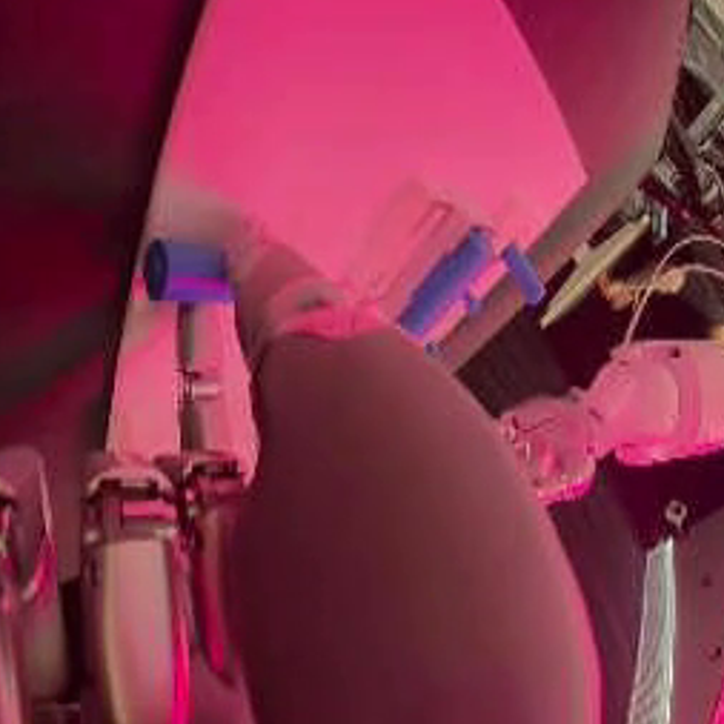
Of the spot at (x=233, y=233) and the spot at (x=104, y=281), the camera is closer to the spot at (x=104, y=281).
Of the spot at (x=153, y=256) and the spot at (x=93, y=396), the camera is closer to the spot at (x=153, y=256).
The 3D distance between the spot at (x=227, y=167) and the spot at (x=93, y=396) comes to 9.2 cm.
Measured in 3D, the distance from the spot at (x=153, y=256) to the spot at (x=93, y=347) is 4.0 cm.
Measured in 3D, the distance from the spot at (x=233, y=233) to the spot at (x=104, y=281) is 4.2 cm.
